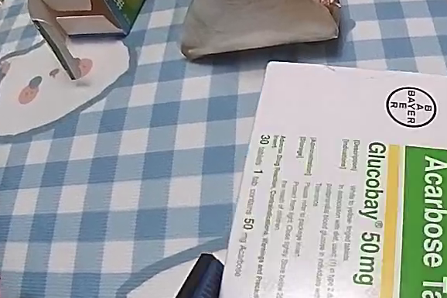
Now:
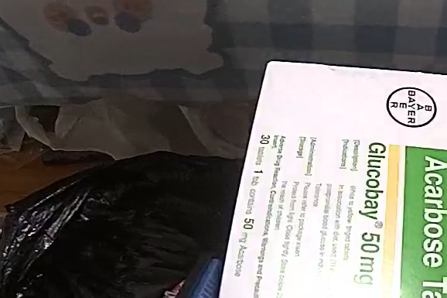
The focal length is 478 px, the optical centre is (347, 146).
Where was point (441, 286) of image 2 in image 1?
moved
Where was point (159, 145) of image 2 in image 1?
out of view
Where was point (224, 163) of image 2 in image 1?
out of view
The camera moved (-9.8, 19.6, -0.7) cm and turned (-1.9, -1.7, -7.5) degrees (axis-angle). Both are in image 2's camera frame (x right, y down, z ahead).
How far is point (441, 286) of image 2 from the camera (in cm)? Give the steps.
In image 1: it moved, so can't triangulate
Depth ≈ 11.0 cm
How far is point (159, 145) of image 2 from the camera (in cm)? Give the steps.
In image 1: out of view, so can't triangulate
Depth ≈ 33.9 cm
